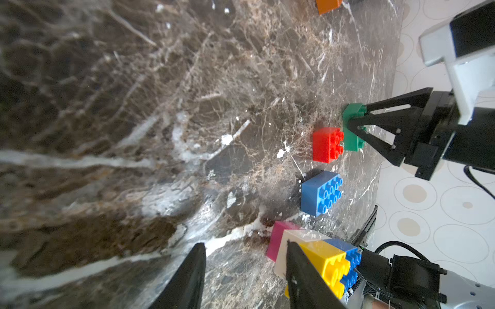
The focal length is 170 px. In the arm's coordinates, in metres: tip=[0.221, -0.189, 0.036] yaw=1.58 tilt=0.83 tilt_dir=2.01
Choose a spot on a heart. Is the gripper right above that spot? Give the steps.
Heart: at (321, 257)
Going straight down, the gripper lands at: (215, 231)
Error right in the image ~ 0.042 m
Error up in the image ~ -0.011 m
Image right, in the arm's axes = (cos(yaw), sin(yaw)) = (cos(1.58), sin(1.58)) = (-0.009, 1.000)
Image up, in the arm's axes = (-sin(yaw), cos(yaw)) = (-1.000, -0.009)
Move = error right * image right + error up * image up = 0.042 * (-0.009, 1.000) + (-0.011) * (-1.000, -0.009) = (0.011, 0.042) m
New position = tip + move = (0.221, -0.189) + (0.011, 0.042) = (0.232, -0.147) m
Length of the move = sqrt(0.011**2 + 0.042**2) = 0.043 m
Lined up (within 0.02 m)? 0.043 >= 0.02, so no
